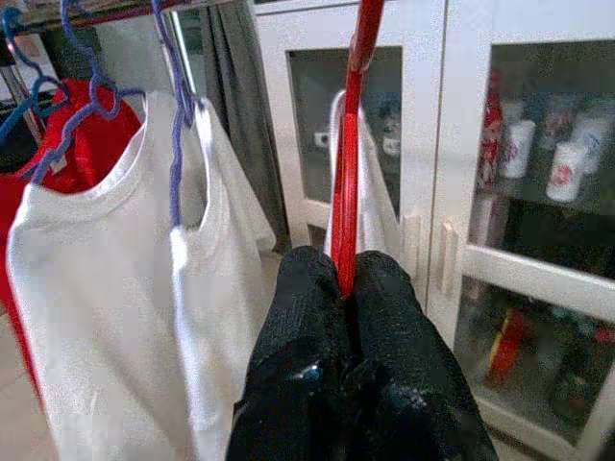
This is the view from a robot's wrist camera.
Of point x=75, y=426 and point x=436, y=351, the one farther from the camera is point x=75, y=426.
Point x=151, y=442 lies at roughly 32.2 cm from the camera.
Measured from the camera, the farther of point x=311, y=300 and point x=128, y=236 is point x=128, y=236.
The estimated depth of point x=441, y=205 from the camera is 67.8 cm.
From where the picture was taken, point x=596, y=287 is about 59.9 cm away.
